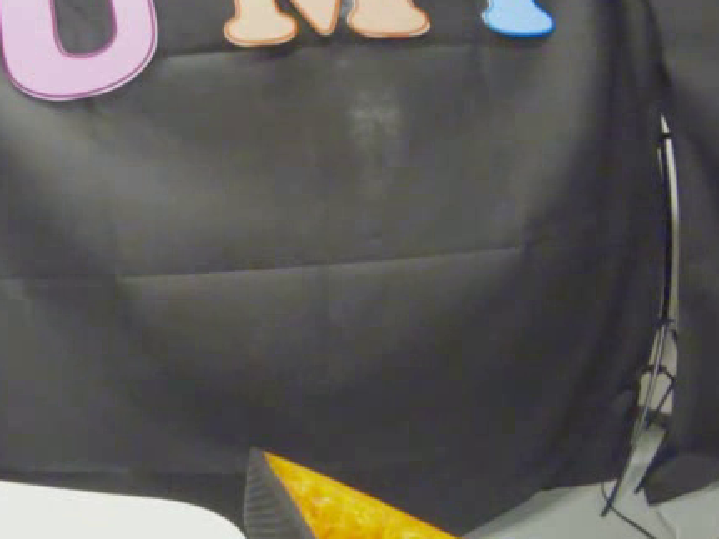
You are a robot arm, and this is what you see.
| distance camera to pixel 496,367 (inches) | 33.4 |
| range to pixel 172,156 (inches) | 28.7 |
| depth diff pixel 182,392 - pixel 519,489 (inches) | -5.8 |
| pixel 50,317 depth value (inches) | 28.1 |
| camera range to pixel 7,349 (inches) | 27.6 |
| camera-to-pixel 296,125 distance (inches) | 29.8 |
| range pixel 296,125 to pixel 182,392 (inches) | 18.7 |
